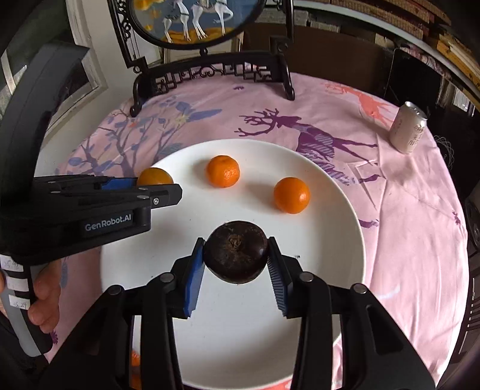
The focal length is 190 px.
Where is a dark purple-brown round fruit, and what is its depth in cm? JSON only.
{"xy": [235, 252], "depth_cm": 10.5}
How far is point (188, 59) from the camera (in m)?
0.33
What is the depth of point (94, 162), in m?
0.29
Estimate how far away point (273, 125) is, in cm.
28.0
